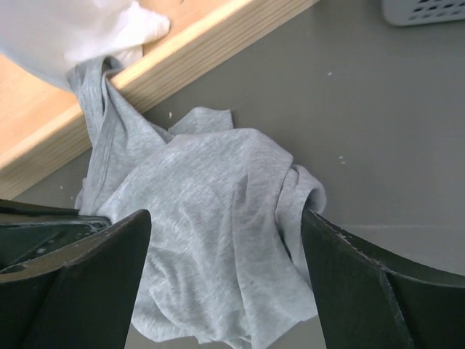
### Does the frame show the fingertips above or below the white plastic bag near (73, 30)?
below

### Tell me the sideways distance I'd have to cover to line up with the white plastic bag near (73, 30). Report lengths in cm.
left by 14.7cm

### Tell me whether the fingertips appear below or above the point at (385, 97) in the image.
below

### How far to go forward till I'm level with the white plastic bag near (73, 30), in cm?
roughly 19.9cm

